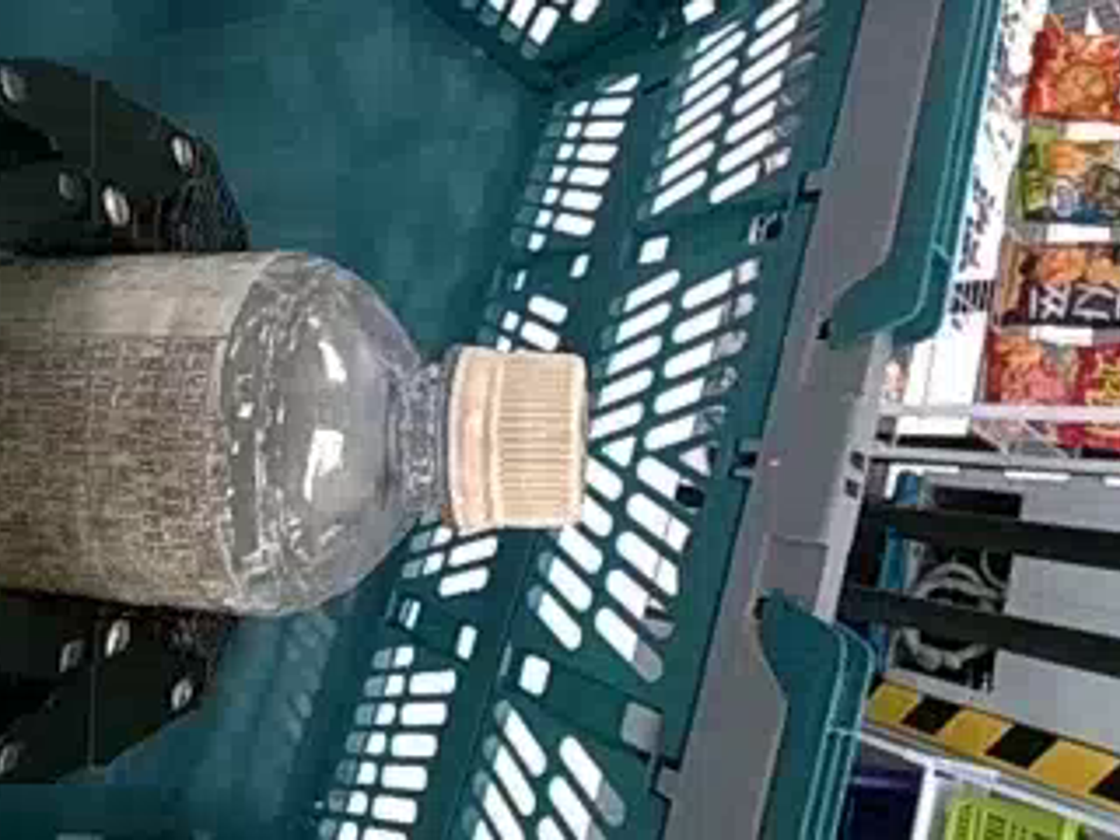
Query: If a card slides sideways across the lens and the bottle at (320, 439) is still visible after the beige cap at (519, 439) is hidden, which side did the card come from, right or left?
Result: Right
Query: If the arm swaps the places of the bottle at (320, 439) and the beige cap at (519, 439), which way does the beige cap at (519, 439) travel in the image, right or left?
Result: Left
